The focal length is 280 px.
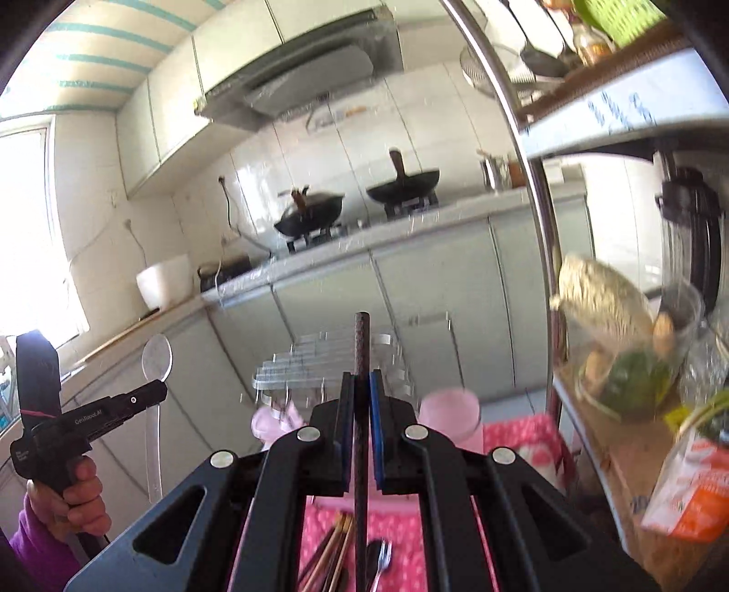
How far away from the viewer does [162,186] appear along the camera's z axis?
4.312 ft

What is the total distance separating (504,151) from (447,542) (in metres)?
1.500

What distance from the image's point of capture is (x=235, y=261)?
1.290 m

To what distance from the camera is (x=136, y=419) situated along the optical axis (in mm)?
645

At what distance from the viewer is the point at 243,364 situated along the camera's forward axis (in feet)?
3.825

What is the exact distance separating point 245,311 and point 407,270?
64.7 centimetres

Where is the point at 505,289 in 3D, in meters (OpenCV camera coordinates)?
(0.460, -0.066, 0.825)

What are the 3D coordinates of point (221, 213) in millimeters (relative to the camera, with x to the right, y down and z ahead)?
(-871, -594, 1506)

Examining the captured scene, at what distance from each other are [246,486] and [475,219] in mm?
857

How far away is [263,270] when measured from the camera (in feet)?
3.163

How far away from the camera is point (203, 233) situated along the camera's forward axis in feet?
5.169

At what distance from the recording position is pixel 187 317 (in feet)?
3.248

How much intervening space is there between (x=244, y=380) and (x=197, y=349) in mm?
288

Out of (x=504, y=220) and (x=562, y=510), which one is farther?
(x=504, y=220)

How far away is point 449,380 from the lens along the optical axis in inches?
39.06

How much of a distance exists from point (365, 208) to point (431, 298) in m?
0.696

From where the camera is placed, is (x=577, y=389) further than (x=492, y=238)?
No

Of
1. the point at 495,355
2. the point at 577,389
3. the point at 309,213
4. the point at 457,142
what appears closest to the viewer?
the point at 577,389

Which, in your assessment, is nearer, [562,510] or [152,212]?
[562,510]

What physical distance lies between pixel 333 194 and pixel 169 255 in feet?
3.906

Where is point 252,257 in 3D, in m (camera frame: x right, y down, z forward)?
(-0.654, -0.311, 1.568)

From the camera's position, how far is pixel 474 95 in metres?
1.015

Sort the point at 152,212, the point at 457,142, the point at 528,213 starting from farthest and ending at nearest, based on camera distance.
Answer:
the point at 152,212, the point at 457,142, the point at 528,213
